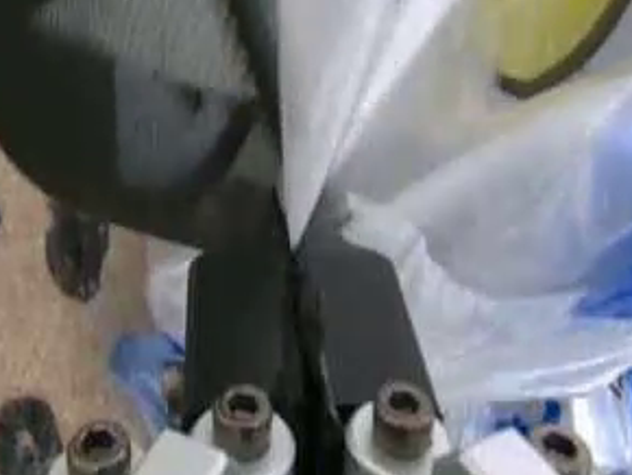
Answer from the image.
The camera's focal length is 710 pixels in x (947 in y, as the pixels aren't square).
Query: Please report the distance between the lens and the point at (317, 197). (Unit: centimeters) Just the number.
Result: 13.1
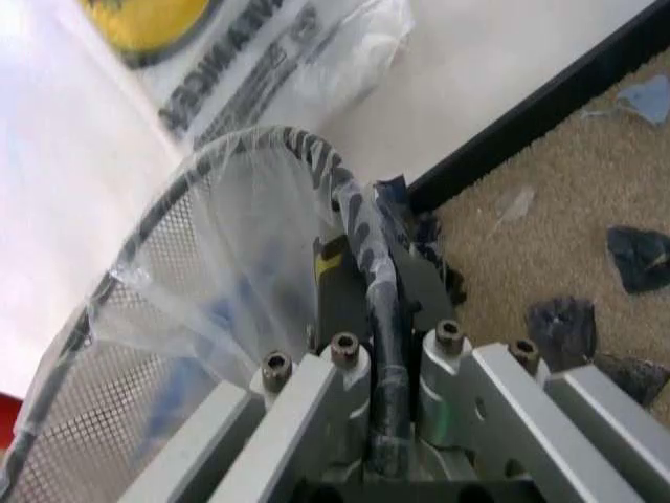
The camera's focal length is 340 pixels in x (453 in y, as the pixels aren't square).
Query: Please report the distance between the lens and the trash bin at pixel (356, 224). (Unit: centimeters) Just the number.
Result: 12.1
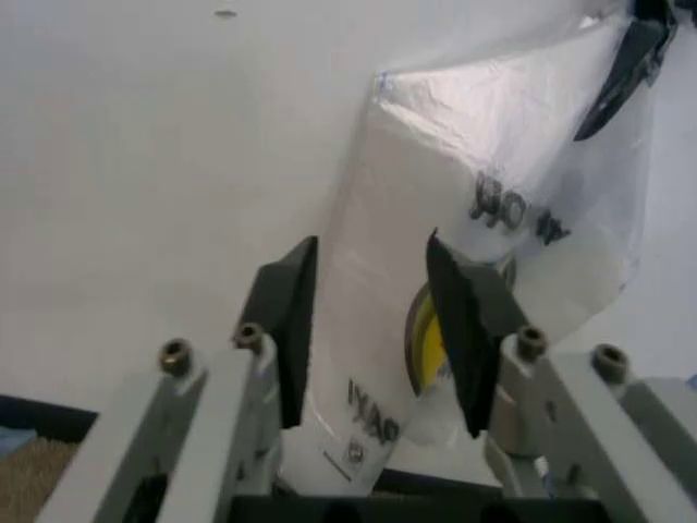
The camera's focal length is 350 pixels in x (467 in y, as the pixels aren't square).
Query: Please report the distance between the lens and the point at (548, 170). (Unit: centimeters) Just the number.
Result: 23.1
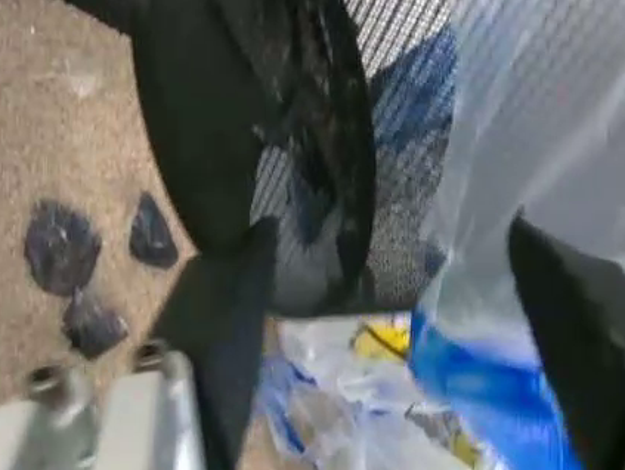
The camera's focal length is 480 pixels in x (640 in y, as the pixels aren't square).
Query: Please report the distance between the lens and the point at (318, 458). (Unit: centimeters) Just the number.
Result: 54.9
